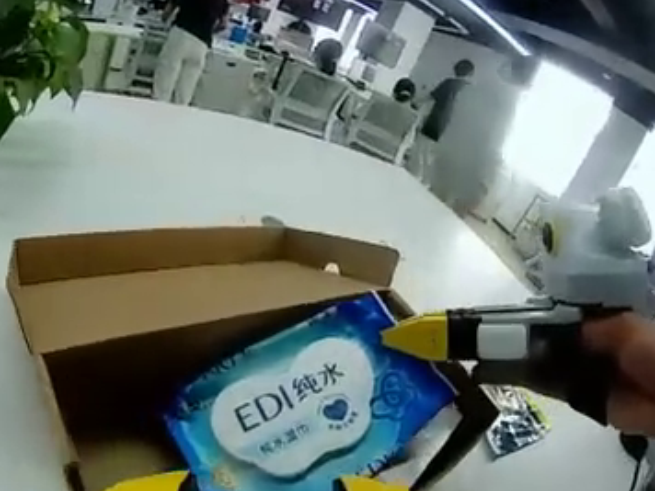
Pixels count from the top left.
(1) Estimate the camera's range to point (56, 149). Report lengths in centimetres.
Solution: 48.9 cm.
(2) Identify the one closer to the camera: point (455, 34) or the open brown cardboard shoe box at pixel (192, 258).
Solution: The open brown cardboard shoe box at pixel (192, 258).
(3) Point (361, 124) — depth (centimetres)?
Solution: 298.6 cm.
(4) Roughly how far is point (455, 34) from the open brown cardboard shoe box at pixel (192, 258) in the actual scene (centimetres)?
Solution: 625.7 cm.
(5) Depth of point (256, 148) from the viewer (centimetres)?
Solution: 82.7 cm.
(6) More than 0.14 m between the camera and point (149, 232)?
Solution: Yep.
